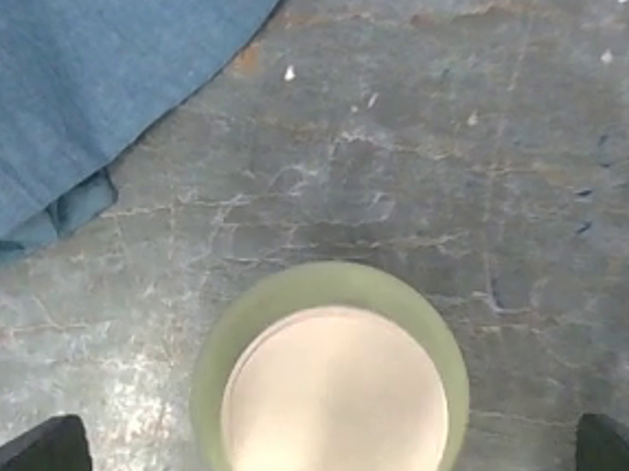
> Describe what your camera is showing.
A round, pale pinkish disc-like surface with a green rim sits on a worn grey surface with cracks and paint flecks, with a blue cloth in the upper left corner and dark gripper tips at the lower edges.
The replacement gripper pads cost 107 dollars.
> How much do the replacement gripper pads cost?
They cost 107 dollars.
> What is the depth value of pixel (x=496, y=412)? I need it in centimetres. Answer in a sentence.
Looking through the camera, pixel (x=496, y=412) is about 32.6 cm away.
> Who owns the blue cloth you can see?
Can't tell from the photo.
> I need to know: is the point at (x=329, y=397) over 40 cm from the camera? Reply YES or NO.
NO
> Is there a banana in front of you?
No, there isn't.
